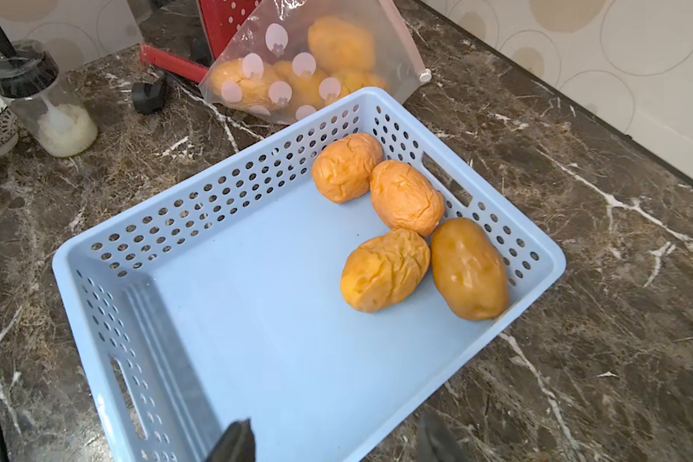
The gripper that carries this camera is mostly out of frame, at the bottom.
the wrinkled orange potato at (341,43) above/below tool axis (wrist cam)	Up: 6.2 cm.
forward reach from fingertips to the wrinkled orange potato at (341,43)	36.7 cm.
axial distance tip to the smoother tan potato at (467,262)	22.1 cm.
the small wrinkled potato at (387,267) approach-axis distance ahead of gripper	21.8 cm.
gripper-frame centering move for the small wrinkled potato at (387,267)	Right: 4.4 cm, then down: 9.6 cm.
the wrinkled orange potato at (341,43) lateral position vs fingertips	Right: 0.4 cm.
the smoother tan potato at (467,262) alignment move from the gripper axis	Right: 11.4 cm, then down: 9.3 cm.
